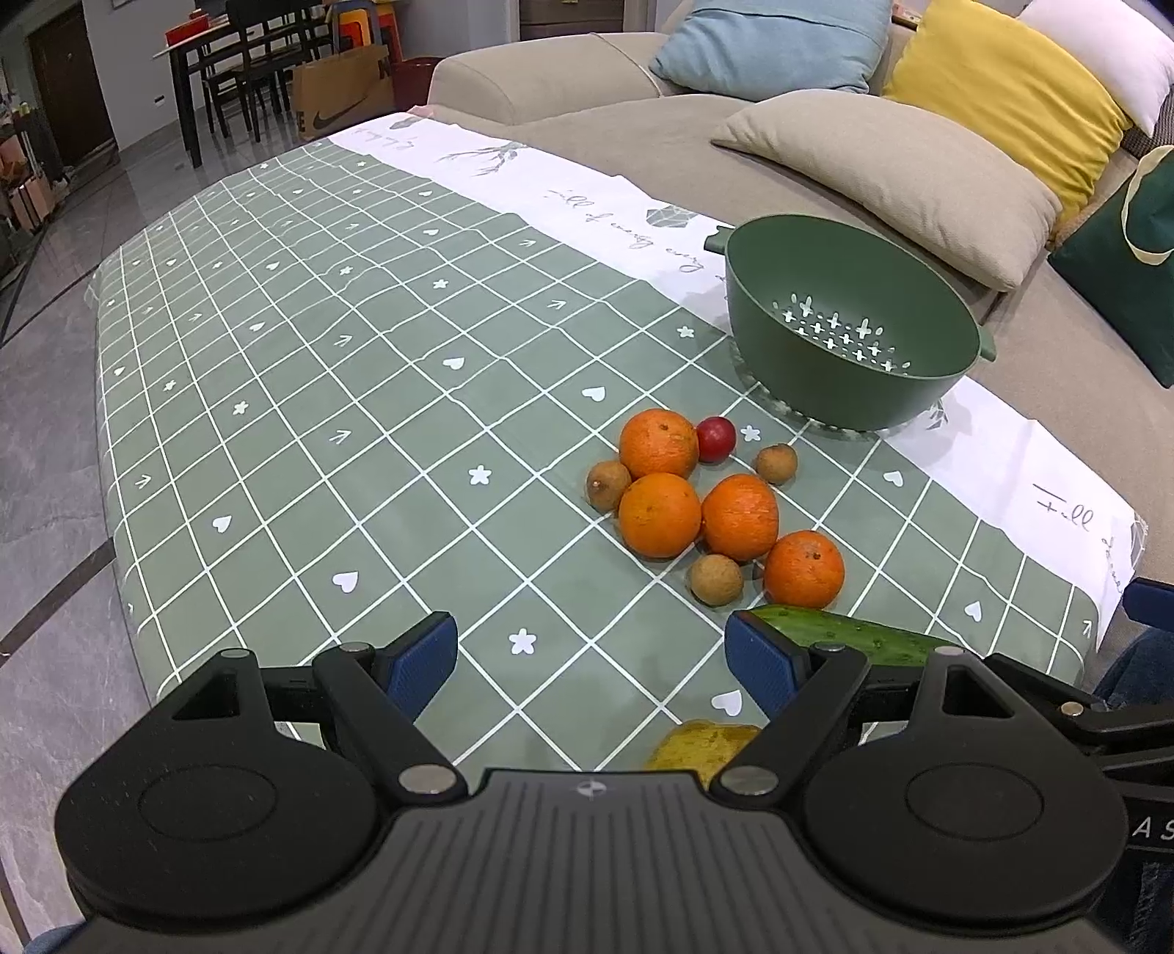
Width of the yellowish fruit at x=715, y=577 greater than 1.5 inches? No
I need the actual distance from the cucumber at x=886, y=647 to the green colander at x=850, y=329, not the on-screen one. Measure in inches. Spell it out. Twelve inches
